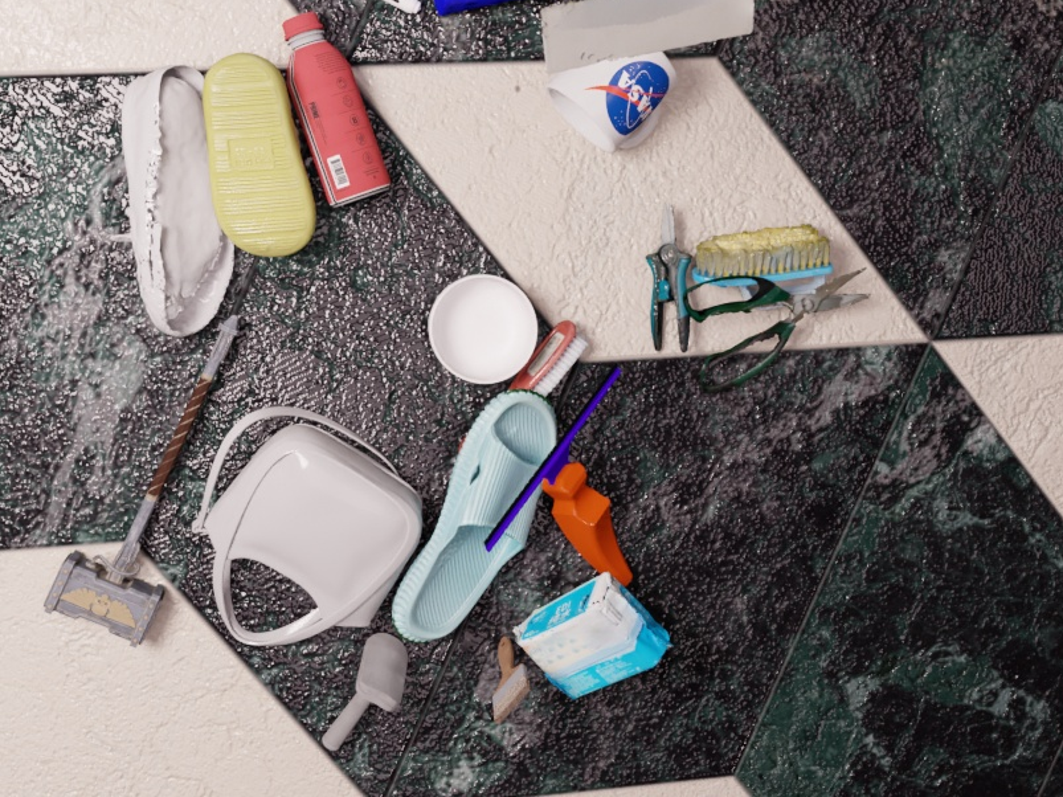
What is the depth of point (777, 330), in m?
1.204
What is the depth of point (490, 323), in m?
1.149
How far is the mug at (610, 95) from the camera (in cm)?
116.4
